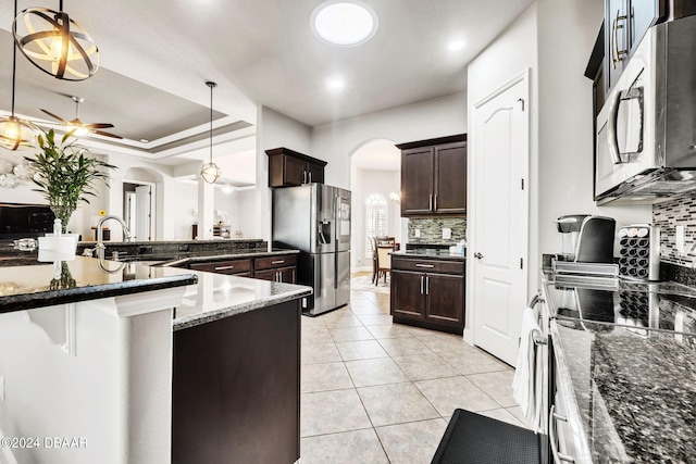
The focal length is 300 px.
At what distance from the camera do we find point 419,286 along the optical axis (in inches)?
142

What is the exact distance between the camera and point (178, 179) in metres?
8.24

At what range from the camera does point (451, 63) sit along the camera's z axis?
129 inches

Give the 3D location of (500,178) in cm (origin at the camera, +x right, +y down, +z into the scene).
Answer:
(139, -49, 275)

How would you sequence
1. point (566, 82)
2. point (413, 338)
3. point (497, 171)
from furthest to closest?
1. point (413, 338)
2. point (497, 171)
3. point (566, 82)

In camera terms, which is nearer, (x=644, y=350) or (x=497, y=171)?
(x=644, y=350)

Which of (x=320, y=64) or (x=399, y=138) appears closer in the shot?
(x=320, y=64)

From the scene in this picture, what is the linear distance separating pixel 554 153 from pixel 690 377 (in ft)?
7.00

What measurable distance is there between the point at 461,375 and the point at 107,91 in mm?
5544

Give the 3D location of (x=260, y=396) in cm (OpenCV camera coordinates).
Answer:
(-36, 68, 125)

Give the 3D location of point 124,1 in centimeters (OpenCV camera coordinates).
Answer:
(-177, -183, 239)

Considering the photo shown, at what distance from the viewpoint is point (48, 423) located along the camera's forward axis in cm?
112

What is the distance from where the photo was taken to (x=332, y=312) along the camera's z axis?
14.3 feet

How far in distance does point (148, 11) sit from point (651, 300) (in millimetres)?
3823

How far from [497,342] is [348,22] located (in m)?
3.25

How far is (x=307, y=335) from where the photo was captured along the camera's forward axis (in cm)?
338

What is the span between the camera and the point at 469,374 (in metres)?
2.48

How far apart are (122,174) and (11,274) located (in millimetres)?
7465

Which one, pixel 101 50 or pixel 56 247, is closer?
pixel 56 247

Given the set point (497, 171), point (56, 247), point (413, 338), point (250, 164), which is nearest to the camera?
point (56, 247)

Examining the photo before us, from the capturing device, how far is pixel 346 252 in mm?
4695

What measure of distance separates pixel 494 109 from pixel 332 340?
282 cm

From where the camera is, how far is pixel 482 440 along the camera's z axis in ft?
5.38
